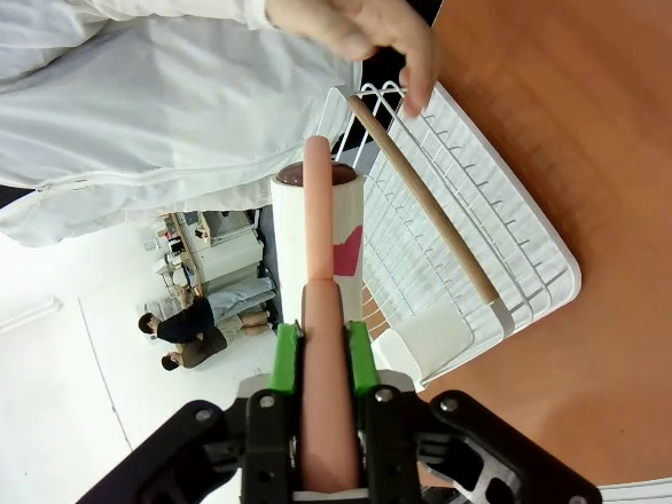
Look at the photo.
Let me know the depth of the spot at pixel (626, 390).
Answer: ~35.9 centimeters.
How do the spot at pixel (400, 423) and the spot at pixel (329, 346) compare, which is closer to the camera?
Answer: The spot at pixel (400, 423).
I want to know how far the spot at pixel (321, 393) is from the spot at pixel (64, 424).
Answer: ~540.2 centimeters.
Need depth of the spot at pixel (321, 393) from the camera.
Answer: ~11.4 centimeters.
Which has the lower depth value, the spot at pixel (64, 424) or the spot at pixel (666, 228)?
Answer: The spot at pixel (666, 228).
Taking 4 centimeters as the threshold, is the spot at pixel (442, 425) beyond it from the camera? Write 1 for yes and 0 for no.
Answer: 1
